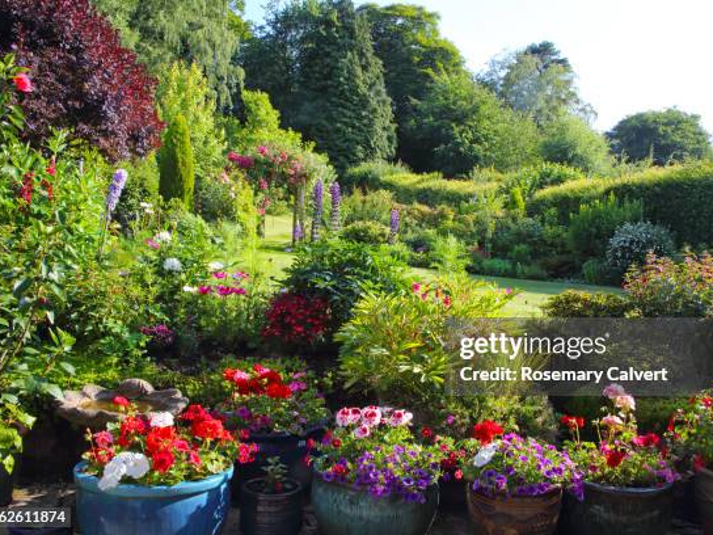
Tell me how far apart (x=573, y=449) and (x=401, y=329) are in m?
1.13

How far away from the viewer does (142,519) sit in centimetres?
286

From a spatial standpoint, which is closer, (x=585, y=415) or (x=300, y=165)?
(x=585, y=415)

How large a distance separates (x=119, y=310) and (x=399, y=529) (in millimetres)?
2547

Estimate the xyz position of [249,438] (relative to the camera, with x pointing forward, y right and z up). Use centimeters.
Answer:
(366, -53, -85)

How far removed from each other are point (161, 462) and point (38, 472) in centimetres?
155

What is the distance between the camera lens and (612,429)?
3441mm

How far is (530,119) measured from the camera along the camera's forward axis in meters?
29.6

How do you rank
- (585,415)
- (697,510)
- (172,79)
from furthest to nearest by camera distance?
1. (172,79)
2. (585,415)
3. (697,510)

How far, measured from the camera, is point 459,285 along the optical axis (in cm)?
474

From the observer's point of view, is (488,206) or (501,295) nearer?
(501,295)

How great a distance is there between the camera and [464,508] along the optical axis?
3.73m

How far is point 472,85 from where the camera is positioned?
30.6 m

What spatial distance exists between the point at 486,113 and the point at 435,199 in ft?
34.7

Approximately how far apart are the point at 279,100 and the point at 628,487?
2893cm

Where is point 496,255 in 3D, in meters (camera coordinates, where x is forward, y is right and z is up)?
(13.94, 2.68, 0.24)

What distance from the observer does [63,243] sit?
10.2ft

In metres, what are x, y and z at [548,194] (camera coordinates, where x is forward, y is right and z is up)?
(16.01, 4.23, 1.60)

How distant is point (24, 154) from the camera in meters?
3.91

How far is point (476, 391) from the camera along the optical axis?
13.1 ft

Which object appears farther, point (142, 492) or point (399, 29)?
point (399, 29)

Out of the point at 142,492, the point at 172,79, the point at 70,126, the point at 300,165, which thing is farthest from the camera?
the point at 172,79

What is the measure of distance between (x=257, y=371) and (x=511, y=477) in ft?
4.86
